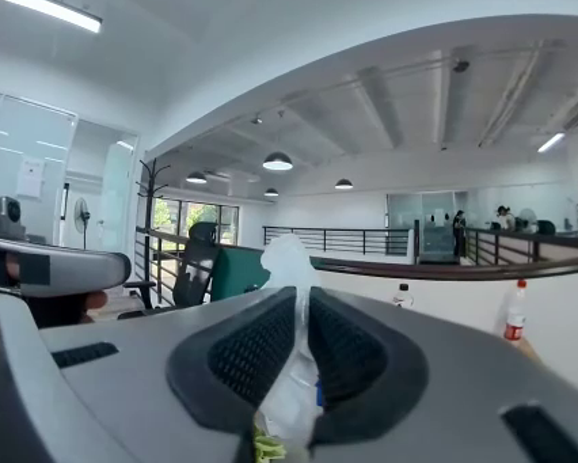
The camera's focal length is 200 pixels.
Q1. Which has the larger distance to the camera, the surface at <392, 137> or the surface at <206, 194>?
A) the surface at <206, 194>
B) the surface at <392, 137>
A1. A

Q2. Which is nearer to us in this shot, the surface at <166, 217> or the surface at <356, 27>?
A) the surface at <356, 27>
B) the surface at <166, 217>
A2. A

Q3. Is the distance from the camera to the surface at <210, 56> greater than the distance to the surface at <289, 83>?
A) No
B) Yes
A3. B

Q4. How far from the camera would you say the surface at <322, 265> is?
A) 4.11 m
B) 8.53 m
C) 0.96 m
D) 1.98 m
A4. C

